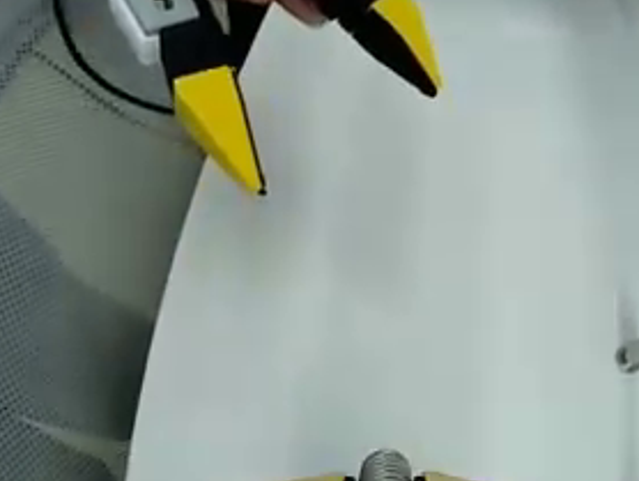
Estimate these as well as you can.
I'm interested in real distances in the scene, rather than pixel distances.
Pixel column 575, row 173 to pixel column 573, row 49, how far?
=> About 13.9 centimeters.
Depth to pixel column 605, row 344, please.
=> About 22.7 centimeters.
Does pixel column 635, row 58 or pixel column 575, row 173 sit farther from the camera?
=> Pixel column 635, row 58.
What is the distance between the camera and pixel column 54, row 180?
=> About 30.6 centimeters.
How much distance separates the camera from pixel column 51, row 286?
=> About 30.8 centimeters.
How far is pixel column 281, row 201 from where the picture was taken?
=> About 30.5 centimeters.
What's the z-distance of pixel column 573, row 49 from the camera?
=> About 34.4 centimeters.
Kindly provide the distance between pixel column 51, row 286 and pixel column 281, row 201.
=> About 17.6 centimeters.
